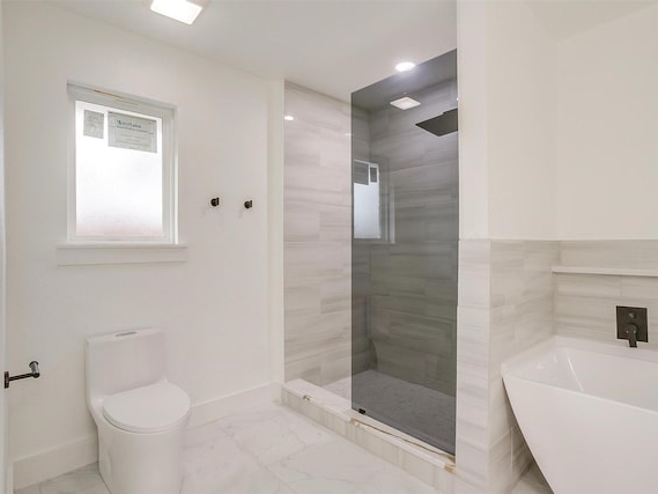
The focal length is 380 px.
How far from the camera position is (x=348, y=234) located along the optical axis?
329cm

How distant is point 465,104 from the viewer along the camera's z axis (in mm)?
1823

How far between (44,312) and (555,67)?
3.23m

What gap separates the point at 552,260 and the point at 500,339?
81cm

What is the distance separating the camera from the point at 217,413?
8.53 feet

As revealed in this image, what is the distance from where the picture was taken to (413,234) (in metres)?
2.73

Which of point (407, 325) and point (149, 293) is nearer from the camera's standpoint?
point (149, 293)

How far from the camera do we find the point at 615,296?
209cm

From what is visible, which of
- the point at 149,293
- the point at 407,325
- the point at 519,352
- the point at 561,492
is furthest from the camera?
the point at 407,325

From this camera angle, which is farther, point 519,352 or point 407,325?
point 407,325

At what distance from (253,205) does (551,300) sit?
2074 mm

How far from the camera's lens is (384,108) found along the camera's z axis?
113 inches

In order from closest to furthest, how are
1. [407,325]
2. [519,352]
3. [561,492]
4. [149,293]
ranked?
[561,492] < [519,352] < [149,293] < [407,325]

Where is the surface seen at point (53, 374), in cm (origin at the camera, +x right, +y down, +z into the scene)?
(-144, 66, 200)

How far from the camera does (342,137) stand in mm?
3262

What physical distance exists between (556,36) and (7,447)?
3496 millimetres

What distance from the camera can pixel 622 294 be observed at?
6.80 ft

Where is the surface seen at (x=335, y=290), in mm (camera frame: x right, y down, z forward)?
(61, 377, 3244)

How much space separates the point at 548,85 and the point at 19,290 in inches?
123

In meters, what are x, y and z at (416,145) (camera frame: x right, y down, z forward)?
(0.62, -0.71, 2.63)

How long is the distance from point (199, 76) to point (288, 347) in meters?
2.03

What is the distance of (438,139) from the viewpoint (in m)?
2.44

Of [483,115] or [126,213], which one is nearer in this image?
[483,115]
